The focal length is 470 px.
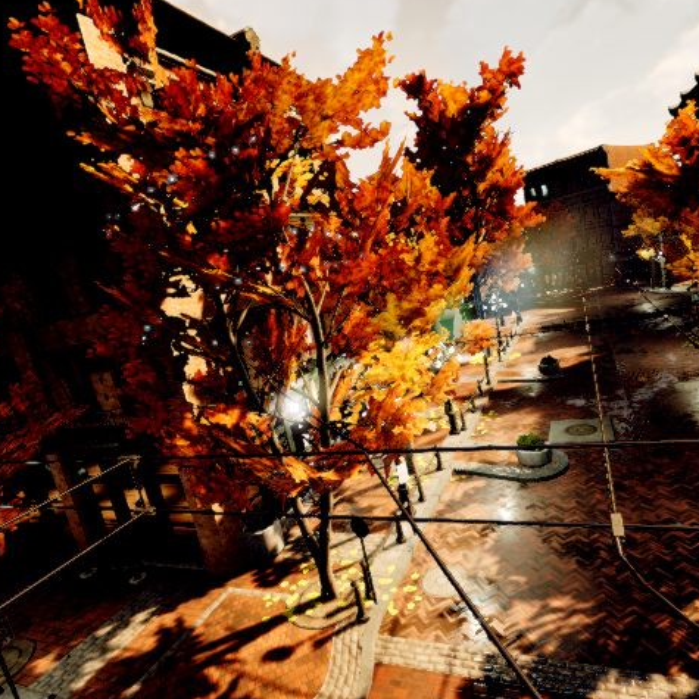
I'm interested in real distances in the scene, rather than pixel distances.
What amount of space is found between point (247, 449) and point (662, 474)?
11085 mm

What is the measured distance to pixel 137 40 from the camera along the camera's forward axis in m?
6.89

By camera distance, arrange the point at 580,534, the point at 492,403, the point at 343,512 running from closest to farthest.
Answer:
the point at 580,534, the point at 343,512, the point at 492,403

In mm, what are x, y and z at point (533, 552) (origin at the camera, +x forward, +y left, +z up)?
(10406, -4207, -4637)

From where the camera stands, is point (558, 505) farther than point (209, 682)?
Yes

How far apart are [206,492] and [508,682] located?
5.93m

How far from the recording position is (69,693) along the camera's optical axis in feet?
30.9

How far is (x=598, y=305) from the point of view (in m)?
40.0

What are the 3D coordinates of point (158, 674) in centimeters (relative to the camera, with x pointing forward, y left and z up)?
(937, 372, -637)

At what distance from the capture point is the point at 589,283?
49.6m

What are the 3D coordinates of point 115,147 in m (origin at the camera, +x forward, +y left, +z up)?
(7.86, 3.72, 3.22)

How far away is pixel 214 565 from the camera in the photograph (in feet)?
40.3

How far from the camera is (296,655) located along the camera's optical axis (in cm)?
901

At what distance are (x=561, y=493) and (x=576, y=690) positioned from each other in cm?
609

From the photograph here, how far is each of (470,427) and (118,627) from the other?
12816mm

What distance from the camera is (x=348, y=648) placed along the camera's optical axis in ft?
29.1

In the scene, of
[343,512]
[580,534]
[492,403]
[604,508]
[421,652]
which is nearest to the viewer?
[421,652]

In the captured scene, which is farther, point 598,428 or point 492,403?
point 492,403

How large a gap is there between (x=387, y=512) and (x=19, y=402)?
9.44 metres

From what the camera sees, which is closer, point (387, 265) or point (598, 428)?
point (387, 265)

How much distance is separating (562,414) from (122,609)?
15639 mm

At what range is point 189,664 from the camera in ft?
30.9

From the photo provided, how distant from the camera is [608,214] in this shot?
4879 cm
